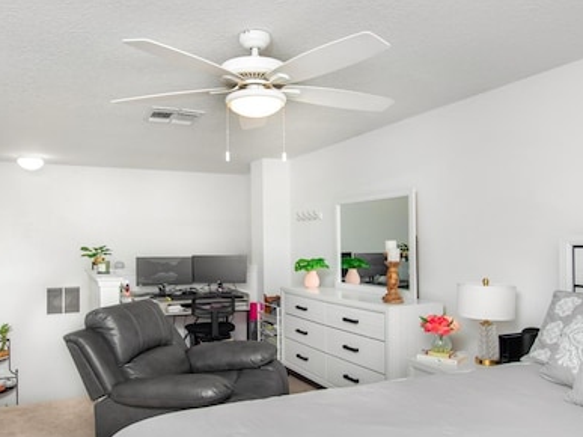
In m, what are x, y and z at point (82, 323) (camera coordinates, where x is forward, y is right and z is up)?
(6.25, -2.61, -1.31)

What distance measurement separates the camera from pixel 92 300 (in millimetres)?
6045

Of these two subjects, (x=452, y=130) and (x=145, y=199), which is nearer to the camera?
(x=452, y=130)

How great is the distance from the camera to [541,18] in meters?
2.40

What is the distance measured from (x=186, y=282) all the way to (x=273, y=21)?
447 centimetres

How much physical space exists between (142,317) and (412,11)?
2340 millimetres

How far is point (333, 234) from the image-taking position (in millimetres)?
5250

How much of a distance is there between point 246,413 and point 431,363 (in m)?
1.78

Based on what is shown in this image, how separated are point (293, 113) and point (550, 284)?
2.14 metres

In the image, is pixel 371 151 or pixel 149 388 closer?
pixel 149 388

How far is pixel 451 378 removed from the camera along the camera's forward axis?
7.75 ft

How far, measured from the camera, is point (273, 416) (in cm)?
185

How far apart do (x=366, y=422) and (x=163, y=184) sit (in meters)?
5.47

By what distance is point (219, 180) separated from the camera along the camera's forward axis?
7.09 m

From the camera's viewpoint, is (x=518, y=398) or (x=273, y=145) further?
(x=273, y=145)

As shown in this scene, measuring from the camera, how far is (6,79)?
3031mm

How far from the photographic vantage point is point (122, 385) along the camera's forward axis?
264cm

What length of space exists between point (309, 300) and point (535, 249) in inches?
85.6

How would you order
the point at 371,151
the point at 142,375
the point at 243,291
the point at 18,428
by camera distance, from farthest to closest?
1. the point at 243,291
2. the point at 371,151
3. the point at 18,428
4. the point at 142,375

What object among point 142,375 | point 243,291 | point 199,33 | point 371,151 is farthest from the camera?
point 243,291

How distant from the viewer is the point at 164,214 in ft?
22.2

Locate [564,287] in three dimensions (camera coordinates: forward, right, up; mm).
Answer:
(2923, 1530, -388)

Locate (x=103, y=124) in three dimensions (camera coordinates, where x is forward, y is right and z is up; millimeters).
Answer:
(4186, -1552, 772)
